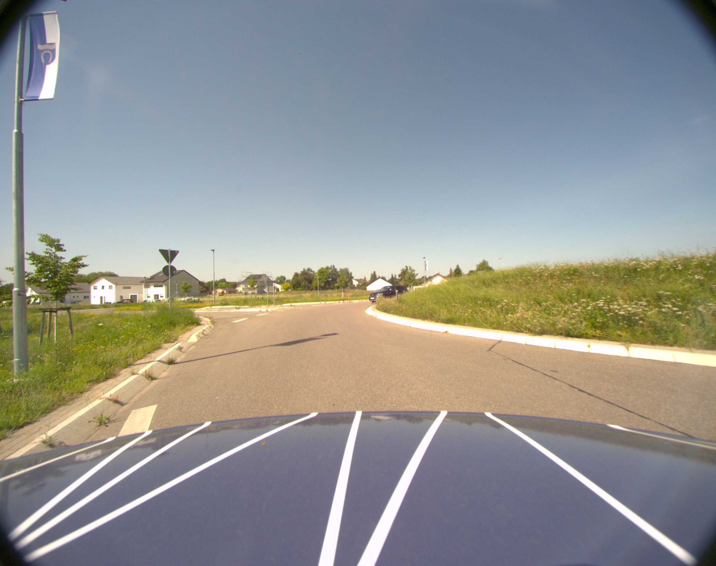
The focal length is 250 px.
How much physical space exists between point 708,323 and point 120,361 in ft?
38.4

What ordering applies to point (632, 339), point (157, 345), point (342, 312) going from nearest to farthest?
point (632, 339)
point (157, 345)
point (342, 312)

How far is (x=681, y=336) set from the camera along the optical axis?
4705 mm

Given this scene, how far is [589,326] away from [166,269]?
1619cm

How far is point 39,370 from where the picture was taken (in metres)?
4.40

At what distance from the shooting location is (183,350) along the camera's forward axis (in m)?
6.72

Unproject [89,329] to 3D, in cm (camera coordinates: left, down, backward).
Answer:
(1417, 226, -1320)

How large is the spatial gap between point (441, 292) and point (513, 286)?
2985mm

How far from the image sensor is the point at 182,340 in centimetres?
773

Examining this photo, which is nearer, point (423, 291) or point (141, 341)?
point (141, 341)

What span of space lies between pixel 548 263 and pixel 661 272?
13.2ft

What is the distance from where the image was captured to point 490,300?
340 inches

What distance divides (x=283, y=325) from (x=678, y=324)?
1127 centimetres

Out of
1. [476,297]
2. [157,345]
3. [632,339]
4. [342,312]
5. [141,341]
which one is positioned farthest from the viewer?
[342,312]

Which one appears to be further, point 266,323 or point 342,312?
point 342,312

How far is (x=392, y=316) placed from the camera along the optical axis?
1100cm

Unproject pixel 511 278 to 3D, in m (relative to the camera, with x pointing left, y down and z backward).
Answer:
(-7.62, -0.37, -12.58)

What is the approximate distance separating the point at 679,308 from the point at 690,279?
3025mm

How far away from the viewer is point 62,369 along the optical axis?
473 centimetres

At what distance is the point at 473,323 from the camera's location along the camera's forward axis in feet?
24.8

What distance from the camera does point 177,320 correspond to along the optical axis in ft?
32.5

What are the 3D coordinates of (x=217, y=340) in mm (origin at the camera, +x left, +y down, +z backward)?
(4726, 1795, -8354)

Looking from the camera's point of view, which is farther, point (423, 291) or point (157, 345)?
point (423, 291)
